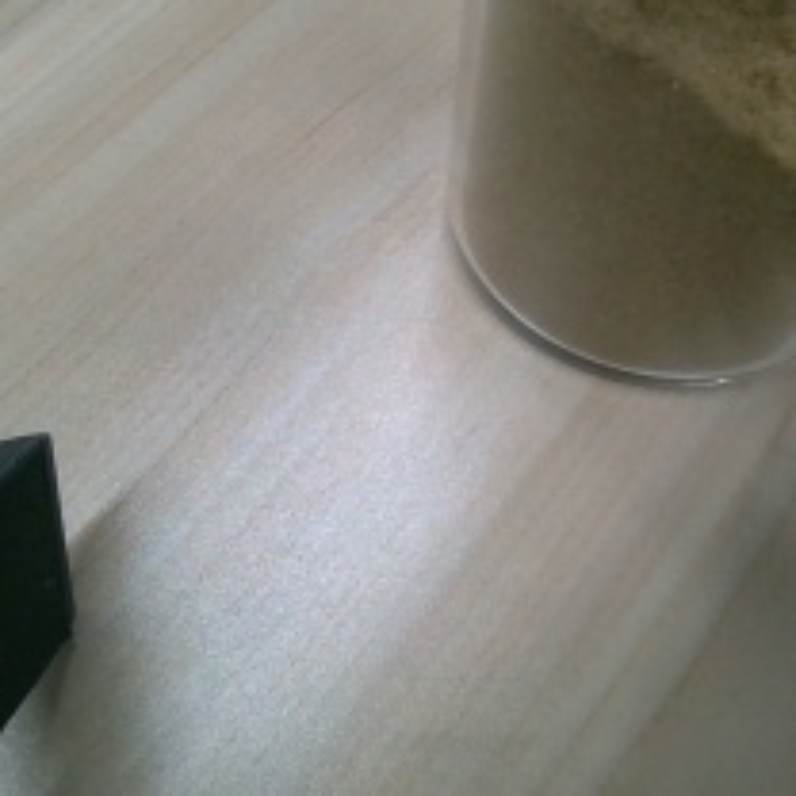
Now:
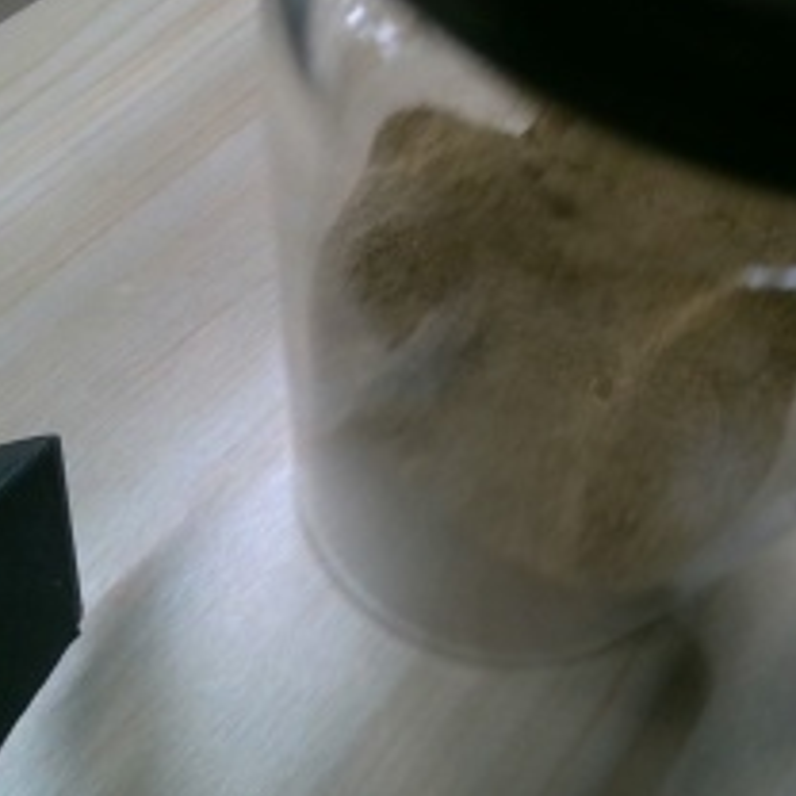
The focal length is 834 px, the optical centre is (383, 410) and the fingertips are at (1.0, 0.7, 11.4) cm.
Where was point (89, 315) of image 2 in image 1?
[225, 108]
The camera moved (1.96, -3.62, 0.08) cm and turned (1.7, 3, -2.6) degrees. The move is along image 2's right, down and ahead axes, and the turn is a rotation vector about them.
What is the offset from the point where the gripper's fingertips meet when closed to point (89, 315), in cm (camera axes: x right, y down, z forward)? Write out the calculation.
Same point in image 1: (225, 108)
Lens distortion: small
With the camera's turn undone = (225, 108) rotated by (-1.7, -3, 2.6) degrees = (195, 125)
Disparity in y = 125 − 315 = -190 px
Pixels from centre = 125 − 410 = -285 px
Depth = (focal length × move down − pixels from centre × move ahead) ÷ disparity = (834 × (-3.62) − (-285) × 0.08) ÷ (-190) = (-3019.08 − (-22.8)) ÷ (-190) = -2996.28 ÷ (-190) = 15.8 cm
Right of the camera = (x − centre x) × depth ÷ focal length = (89 − 383) × 15.8 ÷ 834 = -5.6 cm
Down from the camera = (y − centre y) × depth ÷ focal length = (315 − 410) × 15.8 ÷ 834 = -1.8 cm
From the fingertips = (right, down, depth) − fingertips = (-5.6, -1.8, 15.8) − (1.0, 0.7, 11.4) = (-6.6, -2.5, 4.4) cm
Between the fingers? no
